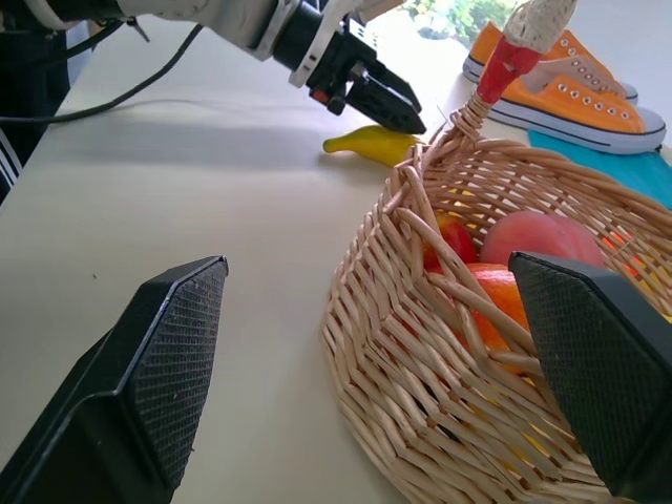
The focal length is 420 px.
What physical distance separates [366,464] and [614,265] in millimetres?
192

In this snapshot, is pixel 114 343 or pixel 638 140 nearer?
pixel 114 343

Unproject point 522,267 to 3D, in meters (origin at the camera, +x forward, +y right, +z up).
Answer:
(0.097, 0.045, -0.004)

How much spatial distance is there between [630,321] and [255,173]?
309 millimetres

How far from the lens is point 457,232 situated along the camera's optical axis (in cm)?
25.2

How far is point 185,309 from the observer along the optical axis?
76 mm

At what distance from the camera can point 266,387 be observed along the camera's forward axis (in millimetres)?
215

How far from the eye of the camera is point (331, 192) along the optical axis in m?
0.346

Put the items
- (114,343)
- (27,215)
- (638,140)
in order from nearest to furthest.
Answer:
(114,343)
(27,215)
(638,140)

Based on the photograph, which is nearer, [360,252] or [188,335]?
[188,335]

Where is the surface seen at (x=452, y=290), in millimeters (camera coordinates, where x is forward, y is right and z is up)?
(136, 40, -13)

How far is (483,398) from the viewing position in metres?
0.139

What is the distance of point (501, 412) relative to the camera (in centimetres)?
13.7

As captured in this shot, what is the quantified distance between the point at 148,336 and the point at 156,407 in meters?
0.011

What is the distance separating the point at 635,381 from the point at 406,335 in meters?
0.099

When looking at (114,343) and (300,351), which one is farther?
(300,351)

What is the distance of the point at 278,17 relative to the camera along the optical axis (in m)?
0.296

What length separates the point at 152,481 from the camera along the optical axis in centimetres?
6.4

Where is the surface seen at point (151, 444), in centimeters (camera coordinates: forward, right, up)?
(6.1, -2.7, -2.9)

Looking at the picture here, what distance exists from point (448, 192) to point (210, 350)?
20.8 cm

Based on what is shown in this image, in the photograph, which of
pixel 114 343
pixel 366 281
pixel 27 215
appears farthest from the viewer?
pixel 27 215

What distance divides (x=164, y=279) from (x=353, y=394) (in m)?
0.137

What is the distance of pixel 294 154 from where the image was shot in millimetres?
374
